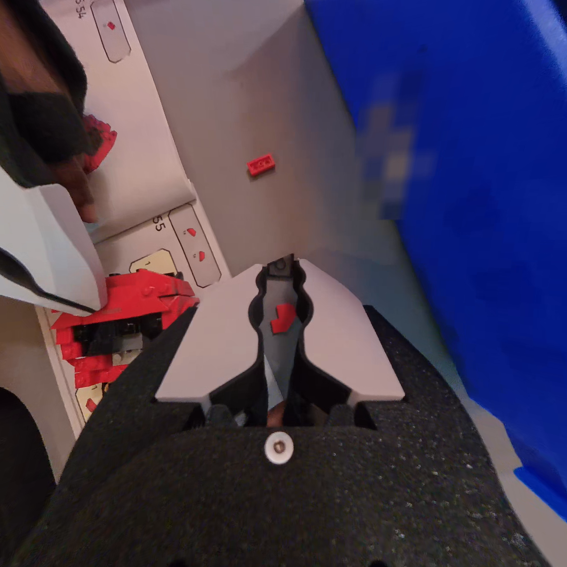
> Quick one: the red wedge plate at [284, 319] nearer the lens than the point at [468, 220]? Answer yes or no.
no
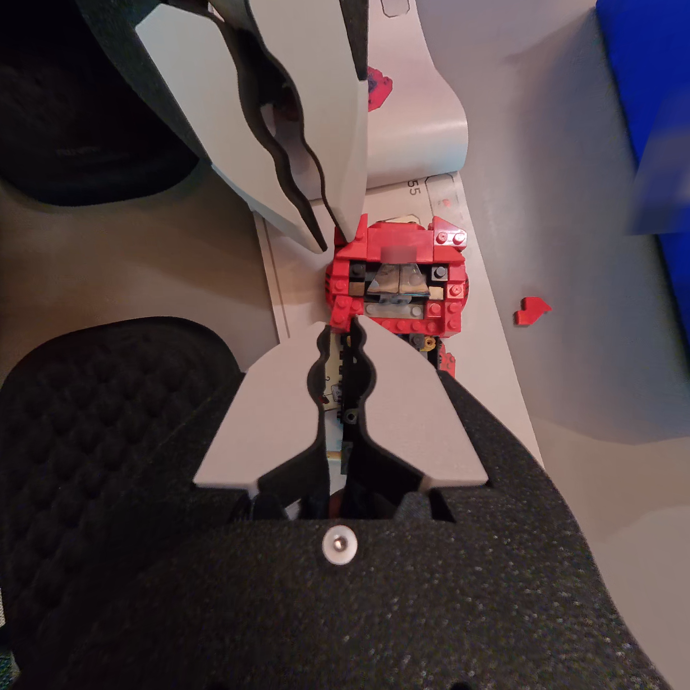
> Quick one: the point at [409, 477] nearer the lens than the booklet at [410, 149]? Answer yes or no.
yes
